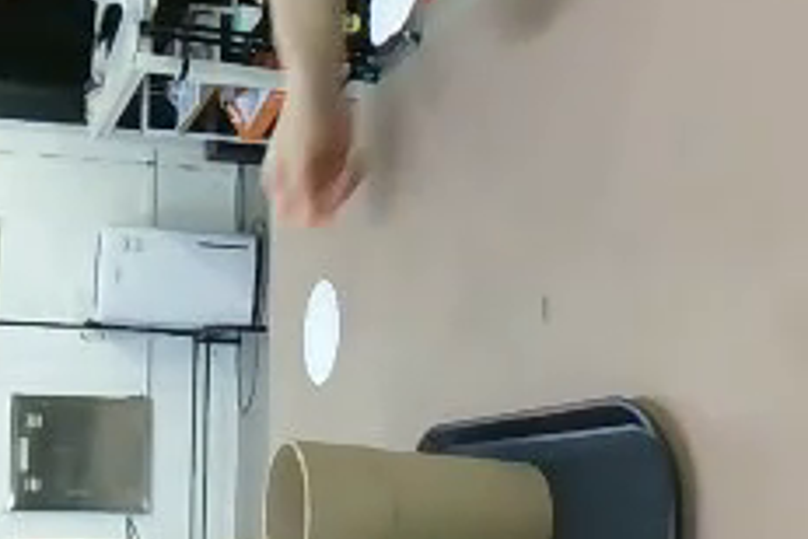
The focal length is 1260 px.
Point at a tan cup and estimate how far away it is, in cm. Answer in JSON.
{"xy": [351, 509], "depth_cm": 68.2}
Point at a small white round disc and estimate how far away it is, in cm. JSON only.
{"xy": [320, 334], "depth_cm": 116.6}
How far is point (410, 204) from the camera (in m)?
0.968
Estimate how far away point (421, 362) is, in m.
0.937
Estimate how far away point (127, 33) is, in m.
3.390
